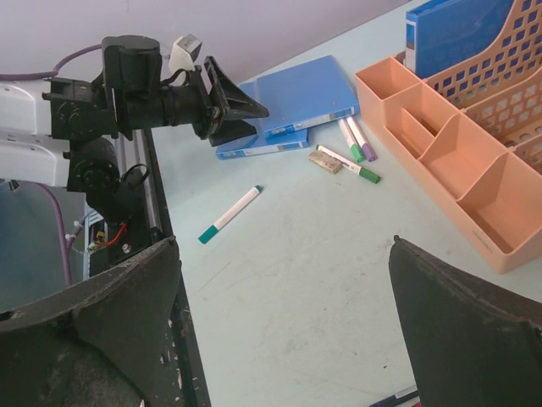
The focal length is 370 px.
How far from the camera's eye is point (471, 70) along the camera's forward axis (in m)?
0.489

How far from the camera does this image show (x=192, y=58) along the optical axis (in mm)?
570

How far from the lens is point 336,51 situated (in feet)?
2.465

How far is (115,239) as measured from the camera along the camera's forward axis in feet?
1.951

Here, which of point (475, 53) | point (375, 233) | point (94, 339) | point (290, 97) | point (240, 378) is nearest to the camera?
point (94, 339)

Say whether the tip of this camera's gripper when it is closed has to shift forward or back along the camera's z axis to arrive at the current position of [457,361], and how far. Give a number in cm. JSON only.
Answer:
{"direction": "back", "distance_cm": 6.2}

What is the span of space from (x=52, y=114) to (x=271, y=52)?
534 millimetres

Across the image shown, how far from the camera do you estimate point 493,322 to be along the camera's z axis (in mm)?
73

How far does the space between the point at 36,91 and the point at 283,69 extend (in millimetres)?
448

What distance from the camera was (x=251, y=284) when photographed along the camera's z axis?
18.88 inches

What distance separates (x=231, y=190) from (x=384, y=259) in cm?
27.1

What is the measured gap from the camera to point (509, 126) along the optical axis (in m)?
0.473

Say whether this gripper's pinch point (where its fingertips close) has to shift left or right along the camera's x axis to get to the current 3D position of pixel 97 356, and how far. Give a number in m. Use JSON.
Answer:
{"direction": "left", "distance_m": 0.045}

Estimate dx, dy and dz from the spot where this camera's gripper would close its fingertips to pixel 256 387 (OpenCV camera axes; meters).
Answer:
(-0.021, 0.184, 0.250)

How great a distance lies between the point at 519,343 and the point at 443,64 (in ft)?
1.738

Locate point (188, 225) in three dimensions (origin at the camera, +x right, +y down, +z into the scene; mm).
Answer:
(-129, 34, 580)

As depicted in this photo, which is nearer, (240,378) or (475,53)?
(240,378)

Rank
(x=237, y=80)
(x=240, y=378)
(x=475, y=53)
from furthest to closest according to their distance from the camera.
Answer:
1. (x=237, y=80)
2. (x=475, y=53)
3. (x=240, y=378)

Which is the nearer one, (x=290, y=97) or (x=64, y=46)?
(x=290, y=97)

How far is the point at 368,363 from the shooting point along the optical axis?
37.7 centimetres

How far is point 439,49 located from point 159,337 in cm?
51.5

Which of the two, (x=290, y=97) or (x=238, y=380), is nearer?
(x=238, y=380)

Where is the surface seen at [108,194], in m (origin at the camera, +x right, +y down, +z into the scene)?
(-0.241, -0.013, 0.553)

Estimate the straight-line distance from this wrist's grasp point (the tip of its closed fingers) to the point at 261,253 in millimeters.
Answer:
359

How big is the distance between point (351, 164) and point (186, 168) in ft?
0.989

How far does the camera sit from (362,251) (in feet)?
1.500

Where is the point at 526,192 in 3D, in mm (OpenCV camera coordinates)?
(272, -12, 374)
